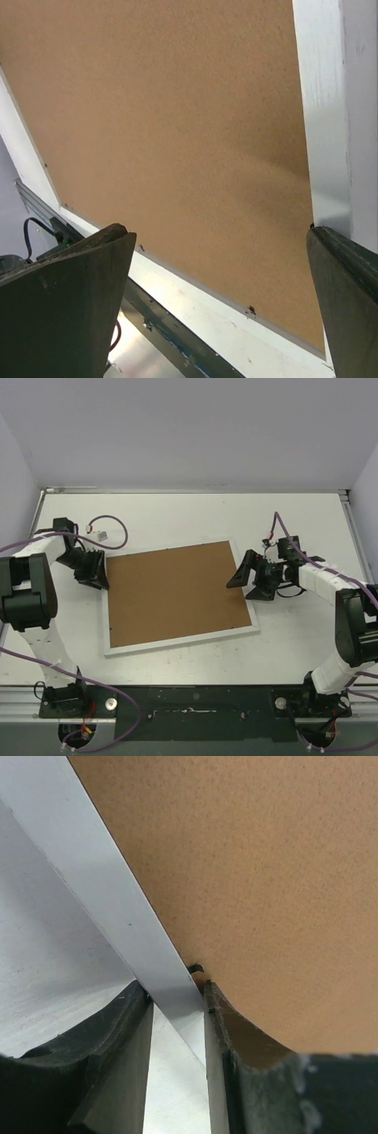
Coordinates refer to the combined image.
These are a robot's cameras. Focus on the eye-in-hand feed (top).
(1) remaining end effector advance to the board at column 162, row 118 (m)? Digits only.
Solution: 0.087
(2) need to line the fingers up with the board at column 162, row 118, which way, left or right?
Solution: left
